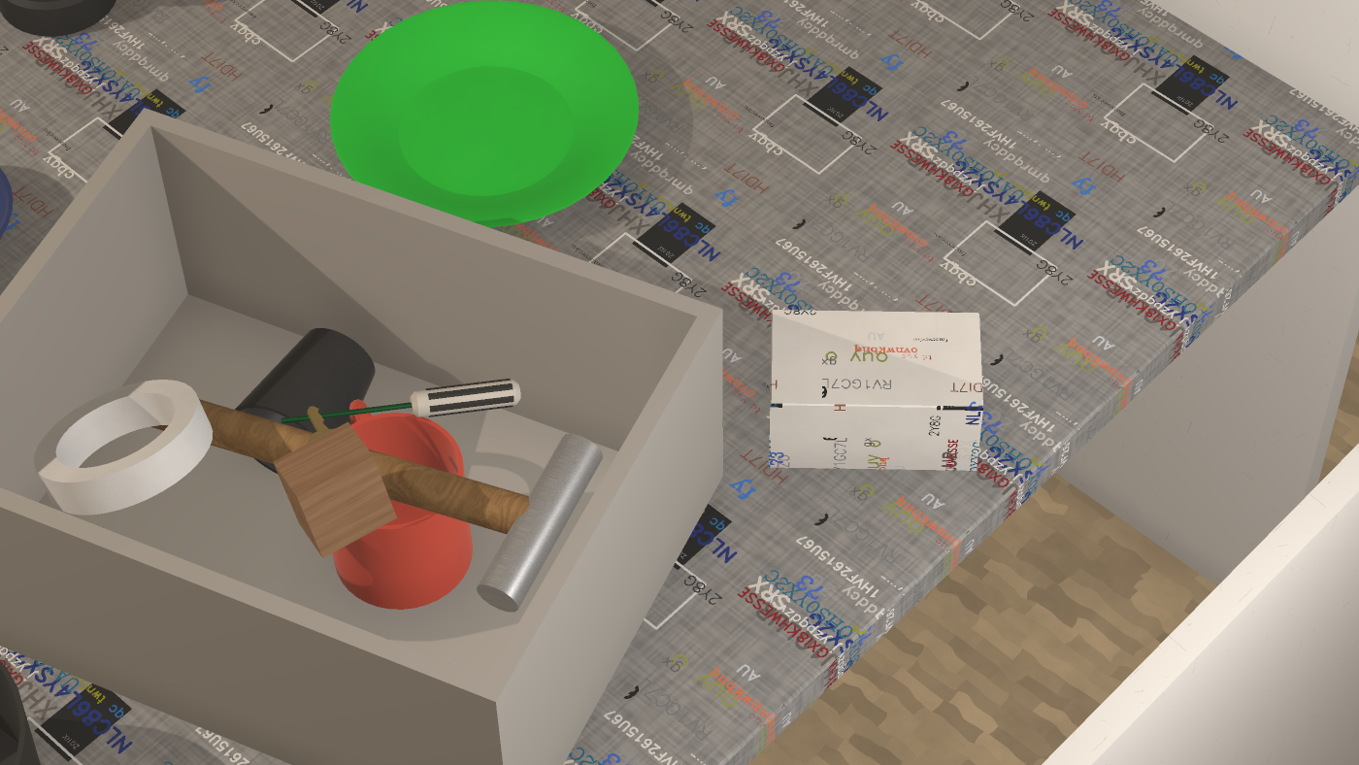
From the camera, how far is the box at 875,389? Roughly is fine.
approx. 1.9 metres

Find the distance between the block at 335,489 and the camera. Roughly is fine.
approx. 1.7 metres

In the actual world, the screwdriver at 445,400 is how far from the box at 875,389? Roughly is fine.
approx. 0.3 metres

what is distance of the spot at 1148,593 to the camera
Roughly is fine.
approx. 2.6 metres

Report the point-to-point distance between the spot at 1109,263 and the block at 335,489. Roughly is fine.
approx. 0.6 metres

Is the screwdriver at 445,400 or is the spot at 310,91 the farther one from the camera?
the spot at 310,91

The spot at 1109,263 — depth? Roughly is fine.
approx. 2.0 metres

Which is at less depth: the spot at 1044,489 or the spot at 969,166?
the spot at 969,166

